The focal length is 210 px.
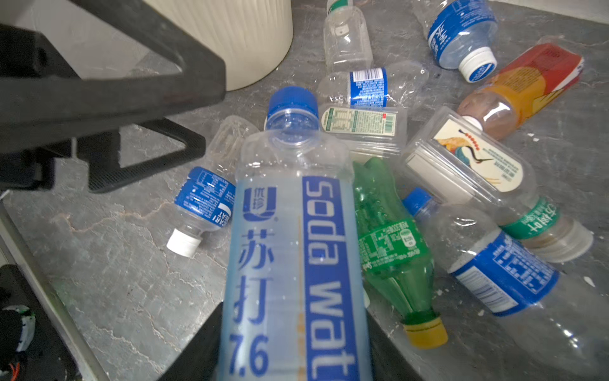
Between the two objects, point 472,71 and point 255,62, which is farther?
point 255,62

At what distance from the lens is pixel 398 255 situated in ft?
0.580

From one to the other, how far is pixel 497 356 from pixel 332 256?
0.789 ft

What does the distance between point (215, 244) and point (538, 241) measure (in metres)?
0.329

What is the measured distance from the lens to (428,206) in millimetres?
210

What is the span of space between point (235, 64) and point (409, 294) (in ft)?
1.127

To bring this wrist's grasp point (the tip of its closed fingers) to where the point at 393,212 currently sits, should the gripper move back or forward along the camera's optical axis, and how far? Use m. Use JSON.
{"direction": "forward", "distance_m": 0.098}

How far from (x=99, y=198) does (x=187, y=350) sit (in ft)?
1.217

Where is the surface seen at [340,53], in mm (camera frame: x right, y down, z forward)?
(63, -164, 272)

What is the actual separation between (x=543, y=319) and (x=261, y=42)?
0.395 metres

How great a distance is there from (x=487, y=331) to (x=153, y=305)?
35.4cm

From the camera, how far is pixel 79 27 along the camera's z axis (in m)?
0.401

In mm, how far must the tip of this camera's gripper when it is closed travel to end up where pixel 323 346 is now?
35

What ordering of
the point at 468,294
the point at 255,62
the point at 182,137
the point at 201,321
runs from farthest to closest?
the point at 255,62, the point at 201,321, the point at 468,294, the point at 182,137

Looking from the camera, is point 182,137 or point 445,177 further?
point 445,177

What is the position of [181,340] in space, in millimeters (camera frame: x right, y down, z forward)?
(-122, 157, 238)

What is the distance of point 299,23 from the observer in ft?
1.283

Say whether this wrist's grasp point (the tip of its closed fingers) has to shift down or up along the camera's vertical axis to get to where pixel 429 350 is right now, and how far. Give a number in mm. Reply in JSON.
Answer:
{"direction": "down", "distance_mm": 91}

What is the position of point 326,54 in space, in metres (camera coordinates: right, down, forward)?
(0.048, -0.173, 0.289)

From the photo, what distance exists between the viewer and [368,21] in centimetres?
36.5

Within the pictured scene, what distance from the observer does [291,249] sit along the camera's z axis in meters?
0.070

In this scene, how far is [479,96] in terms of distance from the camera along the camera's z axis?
9.05 inches

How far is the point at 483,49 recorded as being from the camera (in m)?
0.251

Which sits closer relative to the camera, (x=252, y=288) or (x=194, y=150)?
(x=252, y=288)

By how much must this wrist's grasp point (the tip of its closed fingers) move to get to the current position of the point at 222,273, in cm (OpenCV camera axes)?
(-8.2, 4.3, 16.3)

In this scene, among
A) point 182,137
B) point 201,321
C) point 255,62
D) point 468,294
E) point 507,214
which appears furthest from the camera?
point 255,62

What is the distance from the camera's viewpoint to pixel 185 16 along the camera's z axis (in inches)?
9.91
